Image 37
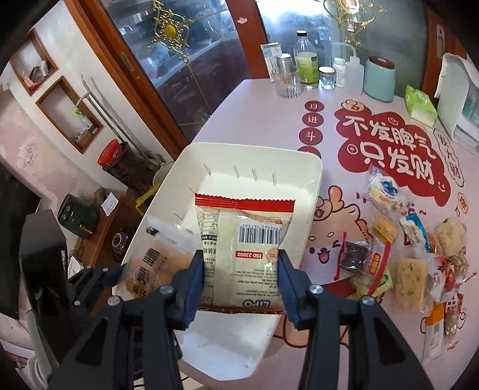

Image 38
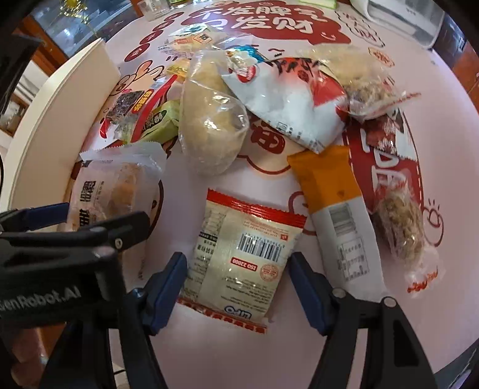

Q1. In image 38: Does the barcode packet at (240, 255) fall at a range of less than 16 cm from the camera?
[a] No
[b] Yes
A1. [b] Yes

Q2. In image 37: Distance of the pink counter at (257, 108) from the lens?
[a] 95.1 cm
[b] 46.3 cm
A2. [b] 46.3 cm

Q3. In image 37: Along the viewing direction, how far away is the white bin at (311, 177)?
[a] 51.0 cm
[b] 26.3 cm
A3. [b] 26.3 cm

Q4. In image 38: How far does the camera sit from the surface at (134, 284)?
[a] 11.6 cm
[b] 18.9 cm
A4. [a] 11.6 cm

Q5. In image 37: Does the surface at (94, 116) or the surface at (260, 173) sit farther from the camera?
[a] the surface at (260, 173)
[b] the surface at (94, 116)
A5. [b] the surface at (94, 116)

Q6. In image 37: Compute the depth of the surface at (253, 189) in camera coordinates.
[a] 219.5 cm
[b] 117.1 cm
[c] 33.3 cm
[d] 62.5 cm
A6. [c] 33.3 cm

